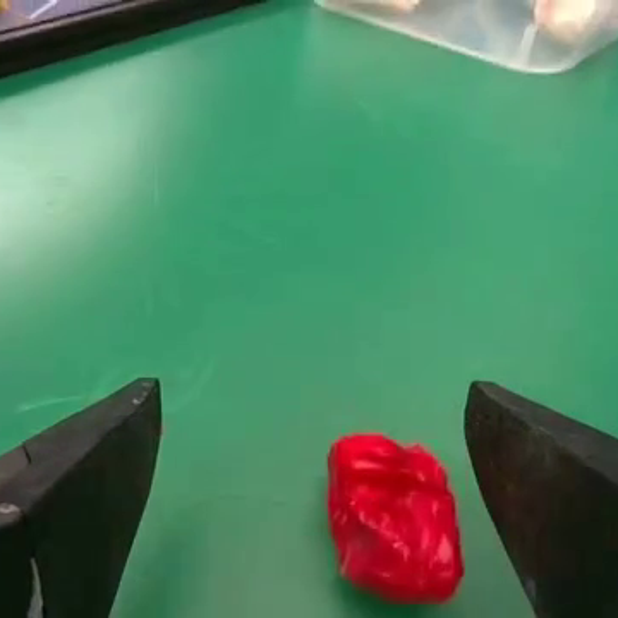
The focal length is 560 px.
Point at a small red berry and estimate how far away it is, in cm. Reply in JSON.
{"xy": [395, 517], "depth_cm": 10.8}
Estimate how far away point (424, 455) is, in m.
0.119
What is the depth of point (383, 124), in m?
0.268
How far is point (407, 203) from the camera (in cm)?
21.9
